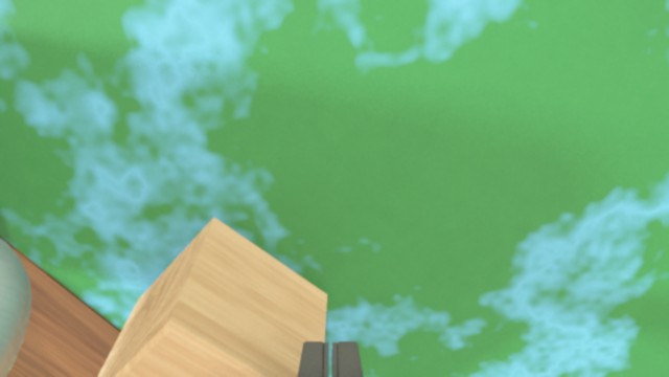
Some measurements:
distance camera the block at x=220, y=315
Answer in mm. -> About 116 mm
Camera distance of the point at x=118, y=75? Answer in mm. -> About 121 mm
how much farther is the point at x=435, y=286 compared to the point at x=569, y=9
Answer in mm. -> About 41 mm
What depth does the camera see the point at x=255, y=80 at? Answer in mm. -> About 120 mm
